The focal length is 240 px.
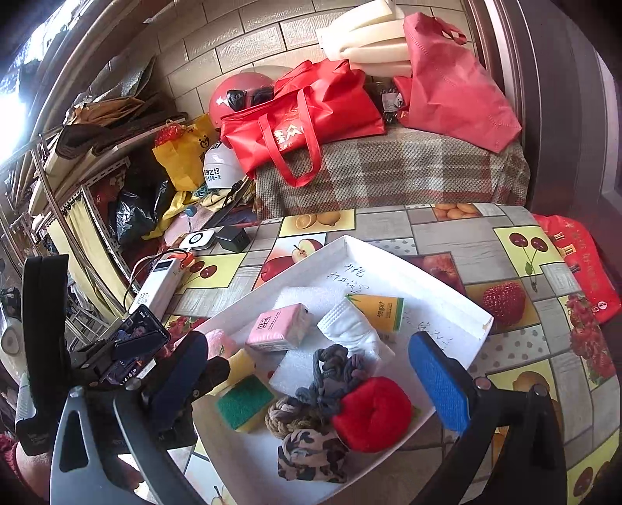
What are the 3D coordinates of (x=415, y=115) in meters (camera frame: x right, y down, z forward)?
(0.249, -0.343, 0.440)

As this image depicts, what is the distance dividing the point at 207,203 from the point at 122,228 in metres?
0.429

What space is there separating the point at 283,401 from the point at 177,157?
0.774 metres

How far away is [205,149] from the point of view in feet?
2.338

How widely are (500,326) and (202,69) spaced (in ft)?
3.764

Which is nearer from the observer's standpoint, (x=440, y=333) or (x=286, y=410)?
(x=286, y=410)

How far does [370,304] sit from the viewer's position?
0.258 metres

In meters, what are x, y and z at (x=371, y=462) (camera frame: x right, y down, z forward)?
(0.055, 0.173, 0.149)

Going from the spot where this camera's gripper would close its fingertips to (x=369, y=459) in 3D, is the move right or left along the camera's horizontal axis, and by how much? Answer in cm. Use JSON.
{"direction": "right", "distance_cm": 5.2}

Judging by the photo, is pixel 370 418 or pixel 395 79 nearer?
pixel 370 418

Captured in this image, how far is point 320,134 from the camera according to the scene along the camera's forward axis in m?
0.469

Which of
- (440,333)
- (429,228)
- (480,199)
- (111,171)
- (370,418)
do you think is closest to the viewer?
(370,418)

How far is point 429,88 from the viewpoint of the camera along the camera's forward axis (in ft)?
1.143

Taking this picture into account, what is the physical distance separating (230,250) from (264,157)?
0.779 ft

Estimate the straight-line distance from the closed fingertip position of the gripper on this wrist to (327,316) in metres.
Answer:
0.100

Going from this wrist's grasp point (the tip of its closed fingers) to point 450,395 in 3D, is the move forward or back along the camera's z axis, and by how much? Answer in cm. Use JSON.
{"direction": "back", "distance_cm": 6.1}

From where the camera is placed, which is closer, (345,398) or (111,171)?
(345,398)

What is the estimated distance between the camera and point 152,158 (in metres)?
0.832

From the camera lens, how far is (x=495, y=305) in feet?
0.765

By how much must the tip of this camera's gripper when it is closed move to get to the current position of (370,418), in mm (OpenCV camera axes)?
(47, 83, 23)

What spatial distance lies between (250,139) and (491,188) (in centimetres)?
57.7

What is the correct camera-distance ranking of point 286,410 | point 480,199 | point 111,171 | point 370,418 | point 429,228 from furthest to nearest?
point 111,171 > point 480,199 > point 429,228 > point 286,410 > point 370,418

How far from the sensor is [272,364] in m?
0.255

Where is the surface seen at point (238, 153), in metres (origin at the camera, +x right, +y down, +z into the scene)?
(-0.180, -0.283, 0.554)

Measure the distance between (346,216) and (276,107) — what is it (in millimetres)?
320

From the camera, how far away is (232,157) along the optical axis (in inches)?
26.20

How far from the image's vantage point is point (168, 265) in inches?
16.76
